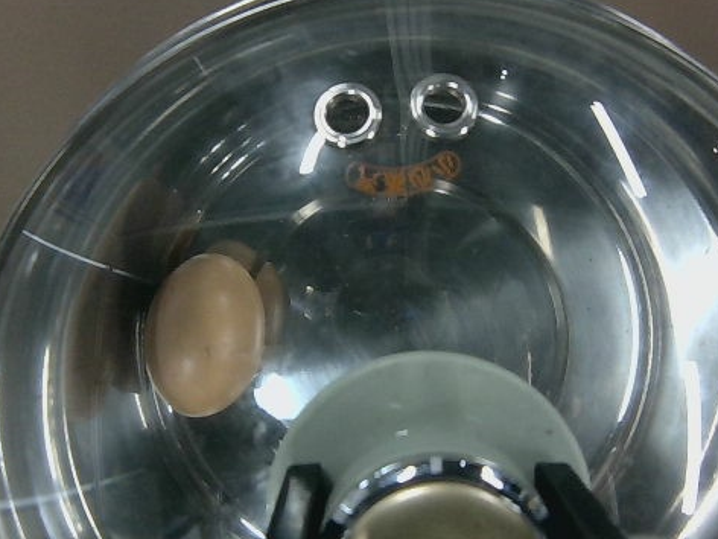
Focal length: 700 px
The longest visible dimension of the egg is 2.3 inches.
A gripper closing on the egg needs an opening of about 1.6 inches.
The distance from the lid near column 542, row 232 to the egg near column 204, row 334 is 5.1 inches.
